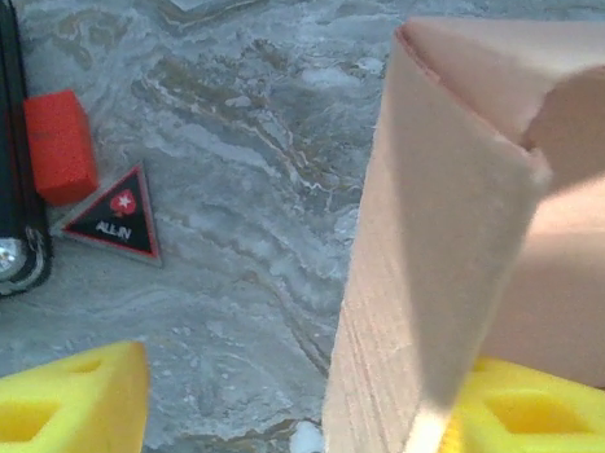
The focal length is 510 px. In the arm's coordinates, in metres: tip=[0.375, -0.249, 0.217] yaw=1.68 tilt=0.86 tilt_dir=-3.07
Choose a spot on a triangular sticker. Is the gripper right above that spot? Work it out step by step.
Triangular sticker: at (114, 219)
Spot straight below the gripper: (254, 391)
Gap right in the picture ≈ -0.082 m
Gap up in the picture ≈ 0.093 m
Picture right, in the arm's axes = (cos(yaw), sin(yaw)) = (cos(1.68), sin(1.68)) = (-0.109, 0.994)
Picture up, in the arm's axes = (-sin(yaw), cos(yaw)) = (-0.994, -0.109)
Move = gap right × picture right + gap up × picture up = -0.082 × (-0.109, 0.994) + 0.093 × (-0.994, -0.109) = (-0.084, -0.092) m
Goal = tip + move = (0.375, -0.249) + (-0.084, -0.092) = (0.291, -0.341) m
Distance to move = √((-0.084)² + (-0.092)²) = 0.125 m
Lined up (within 0.02 m)? 0.125 ≥ 0.02, so no
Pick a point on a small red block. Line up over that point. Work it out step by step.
Small red block: at (62, 154)
Spot straight below the gripper: (254, 391)
Gap right in the picture ≈ -0.109 m
Gap up in the picture ≈ 0.123 m
Picture right, in the arm's axes = (cos(yaw), sin(yaw)) = (cos(1.68), sin(1.68)) = (-0.109, 0.994)
Picture up, in the arm's axes = (-sin(yaw), cos(yaw)) = (-0.994, -0.109)
Move = gap right × picture right + gap up × picture up = -0.109 × (-0.109, 0.994) + 0.123 × (-0.994, -0.109) = (-0.110, -0.122) m
Goal = tip + move = (0.375, -0.249) + (-0.110, -0.122) = (0.265, -0.371) m
Distance to move = √((-0.110)² + (-0.122)²) = 0.164 m
Lined up before the move (within 0.02 m)? 0.164 ≥ 0.02, so no
